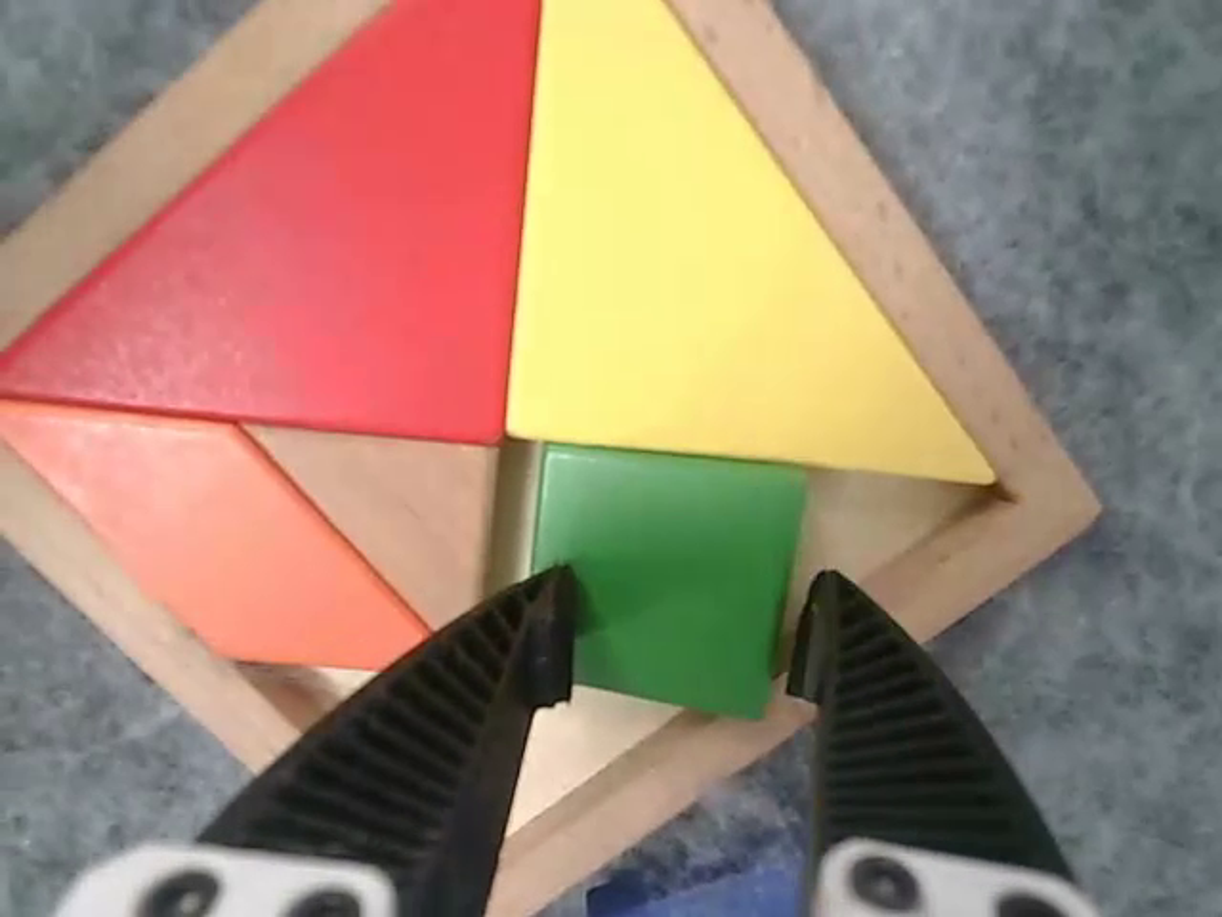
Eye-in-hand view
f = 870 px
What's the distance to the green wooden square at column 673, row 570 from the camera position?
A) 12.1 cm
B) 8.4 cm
A

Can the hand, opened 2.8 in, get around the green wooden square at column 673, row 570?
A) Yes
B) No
A

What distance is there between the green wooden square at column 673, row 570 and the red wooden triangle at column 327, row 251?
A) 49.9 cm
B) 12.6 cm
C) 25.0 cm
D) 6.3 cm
D

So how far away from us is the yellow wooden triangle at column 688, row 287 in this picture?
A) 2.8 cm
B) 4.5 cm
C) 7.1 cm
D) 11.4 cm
D

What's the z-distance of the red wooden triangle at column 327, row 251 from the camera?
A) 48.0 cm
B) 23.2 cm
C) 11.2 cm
C

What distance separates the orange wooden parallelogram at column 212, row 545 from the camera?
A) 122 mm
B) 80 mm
A

